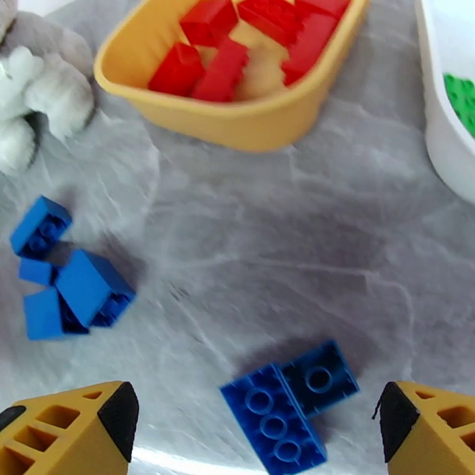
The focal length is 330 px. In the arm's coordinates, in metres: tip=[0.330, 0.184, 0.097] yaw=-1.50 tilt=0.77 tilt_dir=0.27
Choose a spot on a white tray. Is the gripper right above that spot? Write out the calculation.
White tray: pixel (466, 156)
Spot straight below the gripper: (285, 374)
Gap right in the picture ≈ 0.096 m
Gap up in the picture ≈ 0.096 m
Picture right, in the arm's axes = (cos(yaw), sin(yaw)) = (cos(-1.50), sin(-1.50)) = (0.071, -0.997)
Picture up, in the arm's axes = (-sin(yaw), cos(yaw)) = (0.997, 0.071)
Move = gap right × picture right + gap up × picture up = 0.096 × (0.071, -0.997) + 0.096 × (0.997, 0.071) = (0.103, -0.089) m
Target = tip + move = (0.330, 0.184) + (0.103, -0.089) = (0.433, 0.095) m
Distance to move = √(0.103² + (-0.089)²) = 0.136 m
Lined up (within 0.02 m)? 0.136 ≥ 0.02, so no
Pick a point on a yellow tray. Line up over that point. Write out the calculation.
Yellow tray: pixel (248, 128)
Spot straight below the gripper: (285, 374)
Gap right in the picture ≈ -0.015 m
Gap up in the picture ≈ 0.125 m
Picture right, in the arm's axes = (cos(yaw), sin(yaw)) = (cos(-1.50), sin(-1.50)) = (0.071, -0.997)
Picture up, in the arm's axes = (-sin(yaw), cos(yaw)) = (0.997, 0.071)
Move = gap right × picture right + gap up × picture up = -0.015 × (0.071, -0.997) + 0.125 × (0.997, 0.071) = (0.124, 0.024) m
Target = tip + move = (0.330, 0.184) + (0.124, 0.024) = (0.454, 0.208) m
Distance to move = √(0.124² + 0.024²) = 0.126 m
Lined up already (within 0.02 m)? 0.126 ≥ 0.02, so no
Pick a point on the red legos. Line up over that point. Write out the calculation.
Red legos: pixel (223, 72)
Spot straight below the gripper: (285, 374)
Gap right in the picture ≈ -0.032 m
Gap up in the picture ≈ 0.180 m
Picture right, in the arm's axes = (cos(yaw), sin(yaw)) = (cos(-1.50), sin(-1.50)) = (0.071, -0.997)
Picture up, in the arm's axes = (-sin(yaw), cos(yaw)) = (0.997, 0.071)
Move = gap right × picture right + gap up × picture up = -0.032 × (0.071, -0.997) + 0.180 × (0.997, 0.071) = (0.177, 0.045) m
Target = tip + move = (0.330, 0.184) + (0.177, 0.045) = (0.507, 0.229) m
Distance to move = √(0.177² + 0.045²) = 0.183 m
Lined up already (within 0.02 m)? 0.183 ≥ 0.02, so no
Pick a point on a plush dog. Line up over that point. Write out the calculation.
Plush dog: pixel (4, 71)
Spot straight below the gripper: (285, 374)
Gap right in the picture ≈ -0.197 m
Gap up in the picture ≈ 0.192 m
Picture right, in the arm's axes = (cos(yaw), sin(yaw)) = (cos(-1.50), sin(-1.50)) = (0.071, -0.997)
Picture up, in the arm's axes = (-sin(yaw), cos(yaw)) = (0.997, 0.071)
Move = gap right × picture right + gap up × picture up = -0.197 × (0.071, -0.997) + 0.192 × (0.997, 0.071) = (0.177, 0.210) m
Target = tip + move = (0.330, 0.184) + (0.177, 0.210) = (0.507, 0.394) m
Distance to move = √(0.177² + 0.210²) = 0.275 m
Lined up already (within 0.02 m)? 0.275 ≥ 0.02, so no
